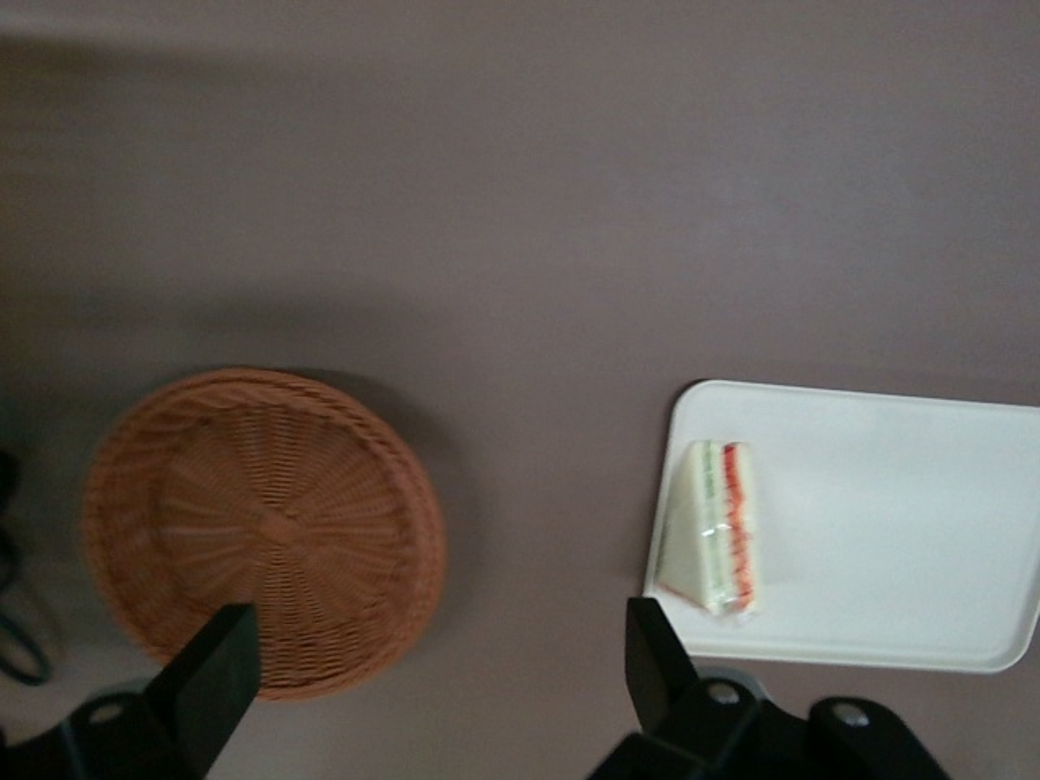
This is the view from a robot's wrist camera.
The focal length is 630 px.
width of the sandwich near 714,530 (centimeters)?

roughly 7.9 cm

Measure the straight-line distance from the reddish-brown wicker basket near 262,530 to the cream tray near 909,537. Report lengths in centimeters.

roughly 58.3 cm

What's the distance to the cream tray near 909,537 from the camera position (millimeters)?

roughly 575 mm

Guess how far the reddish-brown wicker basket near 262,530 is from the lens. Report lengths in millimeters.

roughly 549 mm

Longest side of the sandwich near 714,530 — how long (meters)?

roughly 0.143 m

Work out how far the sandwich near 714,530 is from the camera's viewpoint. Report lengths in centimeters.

roughly 53.2 cm

